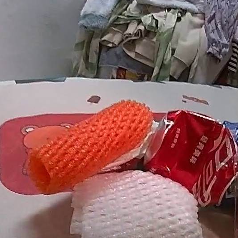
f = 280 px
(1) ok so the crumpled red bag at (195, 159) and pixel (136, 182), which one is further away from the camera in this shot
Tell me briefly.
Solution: Farther: the crumpled red bag at (195, 159)
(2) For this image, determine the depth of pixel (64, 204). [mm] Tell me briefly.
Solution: I'd estimate 277 millimeters.
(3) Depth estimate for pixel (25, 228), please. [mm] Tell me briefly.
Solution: Looks like 239 millimeters.
